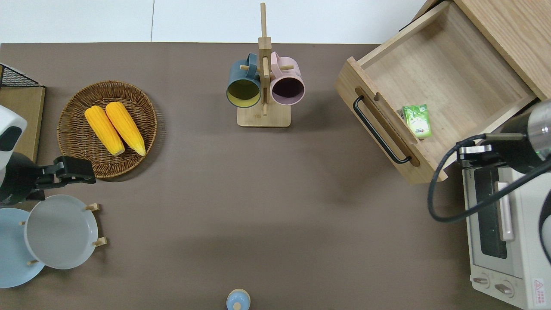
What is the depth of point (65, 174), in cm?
42.5
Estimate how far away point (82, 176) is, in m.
0.462
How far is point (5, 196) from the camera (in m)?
0.371
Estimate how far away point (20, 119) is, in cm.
35.0
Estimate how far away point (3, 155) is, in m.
0.344
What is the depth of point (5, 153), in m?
0.346
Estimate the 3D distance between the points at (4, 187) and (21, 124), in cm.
8.2
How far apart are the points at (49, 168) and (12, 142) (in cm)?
8.5
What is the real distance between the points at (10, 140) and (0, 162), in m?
0.028
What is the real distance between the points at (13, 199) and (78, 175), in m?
0.081
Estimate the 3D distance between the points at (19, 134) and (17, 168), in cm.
5.4
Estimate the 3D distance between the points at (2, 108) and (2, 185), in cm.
9.3
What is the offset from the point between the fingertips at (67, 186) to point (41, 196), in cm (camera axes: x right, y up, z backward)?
-3.7, -1.7, 0.9
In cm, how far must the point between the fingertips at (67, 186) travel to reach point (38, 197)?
4.4
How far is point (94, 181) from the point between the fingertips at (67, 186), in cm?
4.9
